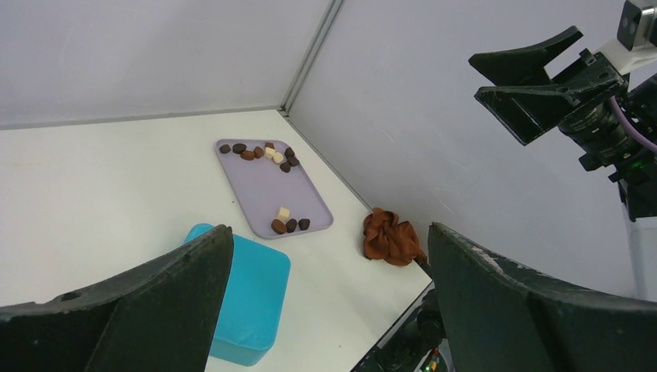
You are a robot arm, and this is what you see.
[request] How much farther from the camera is the spot at (320, 159) than the spot at (232, 347) (centimeters)?
[reply] Approx. 52.3 cm.
[request] I'd like the distance from the camera to the spot at (620, 49). I need it in centimeters.
[reply] Approx. 33.9 cm.
[request] How far are the spot at (421, 201) and the spot at (325, 88) from each other (centimeters)?
[reply] Approx. 45.8 cm.
[request] What distance separates the spot at (325, 88) from the camera (centimeters)?
[reply] Approx. 105.1 cm.
[request] What's the range from the camera to the spot at (362, 31) (centimeters)?
[reply] Approx. 92.9 cm.
[request] what depth is the spot at (421, 230) at
I need it in centimeters.
[reply] Approx. 96.8 cm.
[request] How far is the spot at (421, 201) from me, looking through this camera (centimeters)?
[reply] Approx. 94.7 cm.
